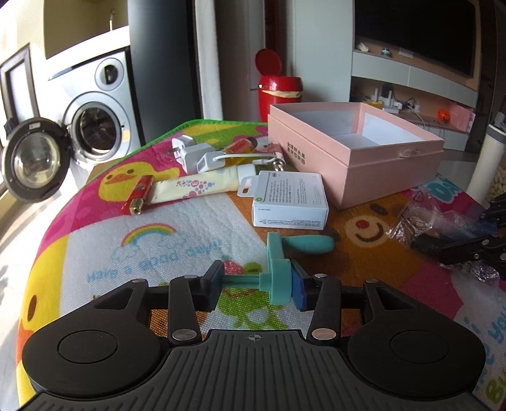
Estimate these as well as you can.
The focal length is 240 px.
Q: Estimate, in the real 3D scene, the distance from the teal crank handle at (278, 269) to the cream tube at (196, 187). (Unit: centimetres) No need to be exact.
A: 16 cm.
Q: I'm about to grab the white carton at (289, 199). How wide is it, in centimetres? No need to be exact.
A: 7 cm.
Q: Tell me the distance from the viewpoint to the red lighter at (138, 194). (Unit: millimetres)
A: 253 mm.
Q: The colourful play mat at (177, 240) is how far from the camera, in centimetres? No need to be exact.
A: 21 cm.
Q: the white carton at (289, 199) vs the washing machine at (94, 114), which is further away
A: The washing machine.
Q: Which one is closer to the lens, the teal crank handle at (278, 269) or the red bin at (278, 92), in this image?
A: The teal crank handle.
